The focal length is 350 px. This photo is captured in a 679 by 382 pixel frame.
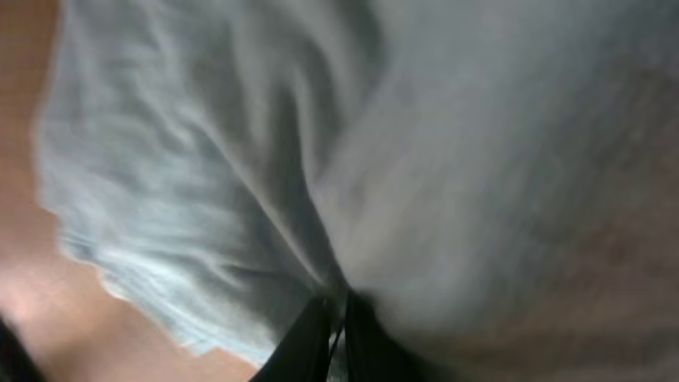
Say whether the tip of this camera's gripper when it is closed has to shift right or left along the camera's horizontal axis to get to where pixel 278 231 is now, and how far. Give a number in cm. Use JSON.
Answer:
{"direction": "left", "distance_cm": 2.3}

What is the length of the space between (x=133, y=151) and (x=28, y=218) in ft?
0.855

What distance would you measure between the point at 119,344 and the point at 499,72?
29.1 centimetres

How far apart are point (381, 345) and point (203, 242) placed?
0.391 ft

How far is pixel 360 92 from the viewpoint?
11.3cm

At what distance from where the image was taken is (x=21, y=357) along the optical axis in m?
0.430

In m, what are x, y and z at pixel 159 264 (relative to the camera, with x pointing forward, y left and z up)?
(0.182, 0.094, -0.040)

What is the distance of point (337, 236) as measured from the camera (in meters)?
0.125

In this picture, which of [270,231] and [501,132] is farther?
[270,231]

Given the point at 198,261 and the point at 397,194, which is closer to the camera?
the point at 397,194

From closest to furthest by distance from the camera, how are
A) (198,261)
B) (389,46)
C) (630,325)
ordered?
(630,325) → (389,46) → (198,261)

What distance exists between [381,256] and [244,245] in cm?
6.2

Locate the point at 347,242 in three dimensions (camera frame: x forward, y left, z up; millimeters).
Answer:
(124, -4, -19)

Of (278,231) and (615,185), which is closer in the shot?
(615,185)

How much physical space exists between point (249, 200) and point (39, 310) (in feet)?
1.246

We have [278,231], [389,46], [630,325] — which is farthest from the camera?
[278,231]

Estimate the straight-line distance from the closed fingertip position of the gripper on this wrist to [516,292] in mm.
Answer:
52

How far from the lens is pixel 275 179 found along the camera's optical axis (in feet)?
0.441

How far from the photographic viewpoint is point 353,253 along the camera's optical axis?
0.123m

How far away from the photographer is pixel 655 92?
7.4 centimetres

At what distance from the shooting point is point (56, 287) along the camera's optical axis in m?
0.316

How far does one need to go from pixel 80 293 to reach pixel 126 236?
0.136 meters

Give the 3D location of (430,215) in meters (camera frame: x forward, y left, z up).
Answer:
(0.109, -0.030, -0.008)

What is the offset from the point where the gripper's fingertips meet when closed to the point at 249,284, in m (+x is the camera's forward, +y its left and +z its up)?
(0.052, 0.037, -0.006)

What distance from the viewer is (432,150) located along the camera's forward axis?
4.16 inches

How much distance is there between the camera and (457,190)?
10.4 centimetres

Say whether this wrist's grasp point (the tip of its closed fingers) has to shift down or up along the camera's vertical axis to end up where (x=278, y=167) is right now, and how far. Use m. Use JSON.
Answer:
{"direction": "up", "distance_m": 0.044}
